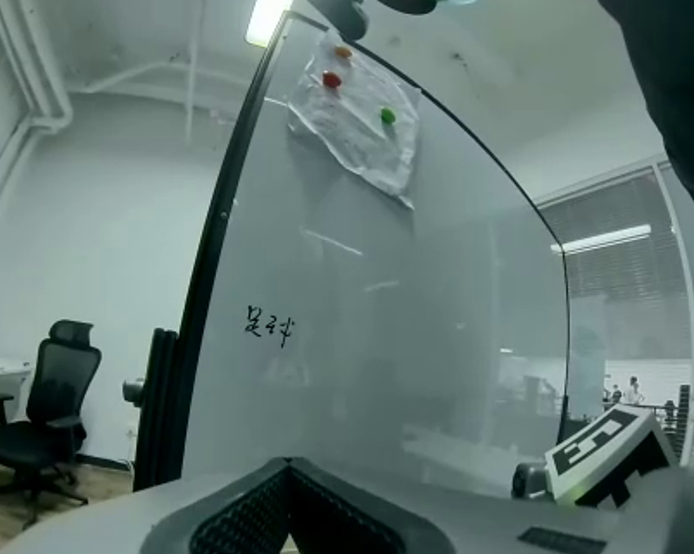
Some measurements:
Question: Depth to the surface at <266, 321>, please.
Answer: Around 229 millimetres.

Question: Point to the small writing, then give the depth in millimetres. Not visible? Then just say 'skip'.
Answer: <268, 328>, 228 millimetres

